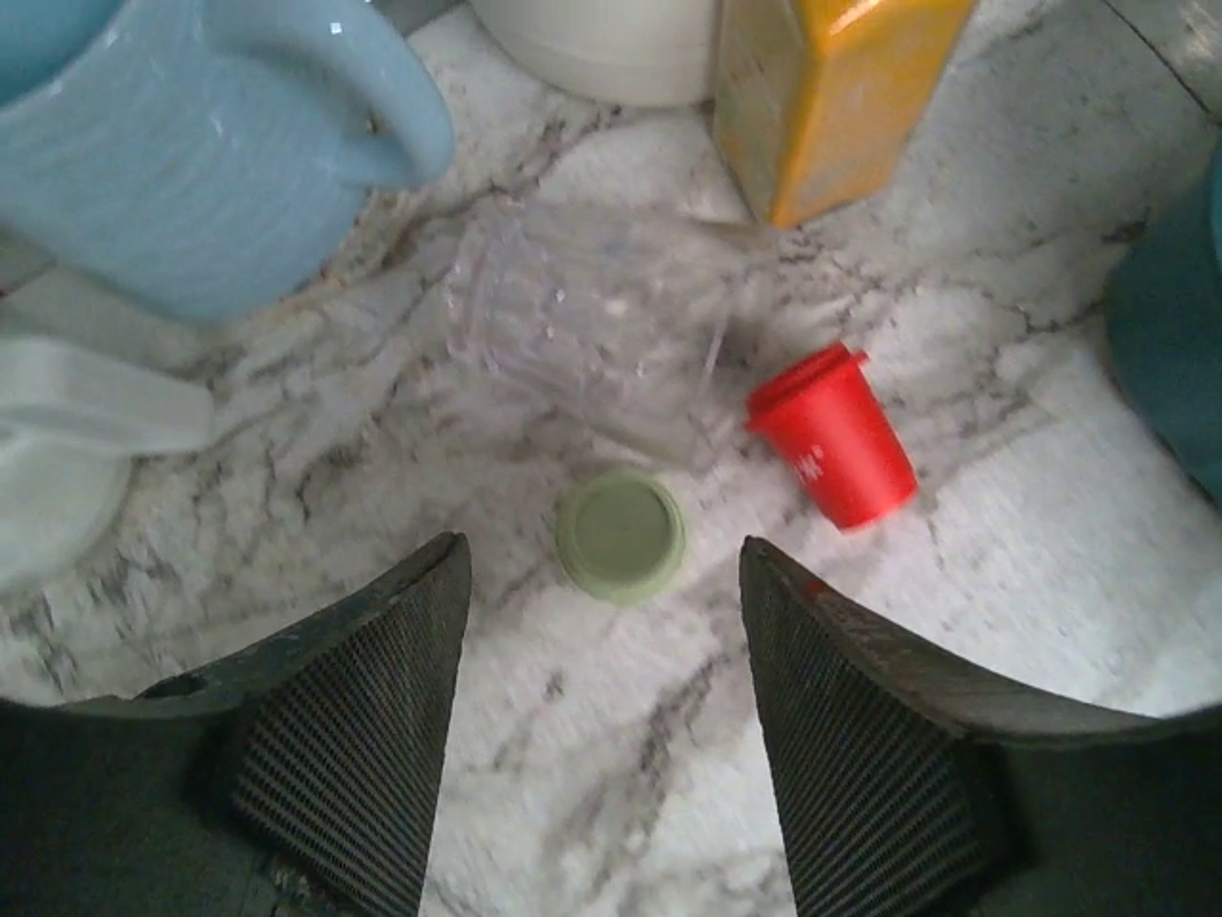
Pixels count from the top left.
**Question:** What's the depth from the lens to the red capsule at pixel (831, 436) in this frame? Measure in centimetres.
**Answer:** 18.4 cm.

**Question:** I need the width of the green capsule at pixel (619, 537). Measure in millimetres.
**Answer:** 31 mm.

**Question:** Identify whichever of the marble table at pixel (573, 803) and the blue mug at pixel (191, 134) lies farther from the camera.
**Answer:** The marble table.

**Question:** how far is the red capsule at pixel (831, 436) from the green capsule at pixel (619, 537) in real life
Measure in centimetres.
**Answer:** 5.9 cm.

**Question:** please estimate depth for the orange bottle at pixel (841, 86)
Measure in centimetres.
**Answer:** 16.1 cm.

